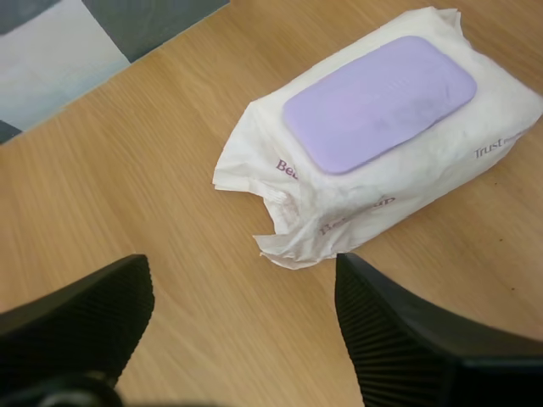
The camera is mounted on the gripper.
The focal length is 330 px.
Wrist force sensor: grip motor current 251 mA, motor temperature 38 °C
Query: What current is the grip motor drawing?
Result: 251 mA
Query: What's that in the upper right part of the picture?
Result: It's a white soft pack with printed words and a pale purple flap on top, probably wipes.
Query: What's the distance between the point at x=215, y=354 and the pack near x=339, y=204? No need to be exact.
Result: They're about 14 cm apart.
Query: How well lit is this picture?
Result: Fairly bright and even
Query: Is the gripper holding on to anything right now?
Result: No, its jaws are open and nothing is between them.
